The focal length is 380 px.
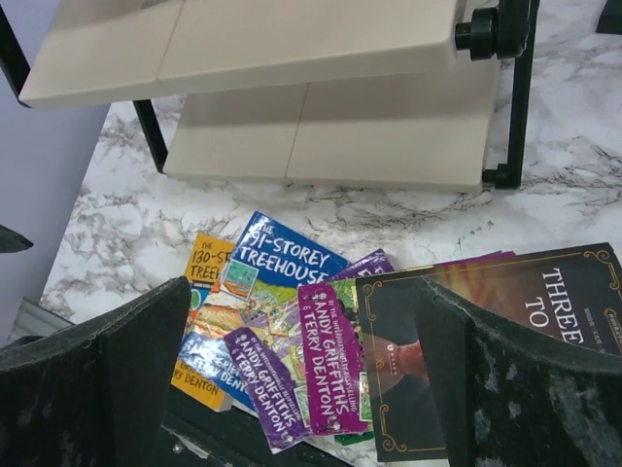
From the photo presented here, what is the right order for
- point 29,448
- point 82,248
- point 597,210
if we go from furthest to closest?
point 82,248 → point 597,210 → point 29,448

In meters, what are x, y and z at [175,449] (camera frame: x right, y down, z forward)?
(-0.179, 0.276, 0.488)

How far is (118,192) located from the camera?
2.233 ft

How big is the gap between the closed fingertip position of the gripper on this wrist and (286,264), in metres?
0.288

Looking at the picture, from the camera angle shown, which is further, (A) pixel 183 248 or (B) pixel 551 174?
(A) pixel 183 248

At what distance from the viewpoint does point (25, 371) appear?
2.61 inches

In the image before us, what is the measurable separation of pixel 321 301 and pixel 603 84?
349 millimetres

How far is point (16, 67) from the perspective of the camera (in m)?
0.427

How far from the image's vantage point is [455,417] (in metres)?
0.105

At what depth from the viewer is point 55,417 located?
7.3 cm

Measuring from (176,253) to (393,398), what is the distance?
0.401 meters

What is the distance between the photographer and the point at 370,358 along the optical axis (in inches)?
12.46

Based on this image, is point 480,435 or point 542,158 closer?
point 480,435

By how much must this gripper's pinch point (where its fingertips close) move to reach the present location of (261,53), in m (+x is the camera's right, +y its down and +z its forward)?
(-0.030, -0.144, 0.110)

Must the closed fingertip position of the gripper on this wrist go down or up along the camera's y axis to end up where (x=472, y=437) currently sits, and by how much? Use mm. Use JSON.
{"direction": "down", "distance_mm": 30}

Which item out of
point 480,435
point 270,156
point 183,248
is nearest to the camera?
point 480,435

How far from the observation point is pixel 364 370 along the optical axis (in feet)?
1.069

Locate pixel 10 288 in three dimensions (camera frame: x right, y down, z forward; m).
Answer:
(-0.568, 0.098, 0.703)

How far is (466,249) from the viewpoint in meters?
0.391

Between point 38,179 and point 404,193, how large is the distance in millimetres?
684

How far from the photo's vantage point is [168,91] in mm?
318

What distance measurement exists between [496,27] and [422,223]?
0.802 feet

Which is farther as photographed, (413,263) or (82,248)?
(82,248)

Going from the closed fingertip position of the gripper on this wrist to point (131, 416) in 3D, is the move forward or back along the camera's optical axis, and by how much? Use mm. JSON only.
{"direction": "back", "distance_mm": 47}

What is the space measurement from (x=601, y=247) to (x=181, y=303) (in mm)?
324

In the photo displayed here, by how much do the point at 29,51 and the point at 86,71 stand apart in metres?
0.451

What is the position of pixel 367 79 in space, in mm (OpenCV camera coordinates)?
(66, -193, 466)
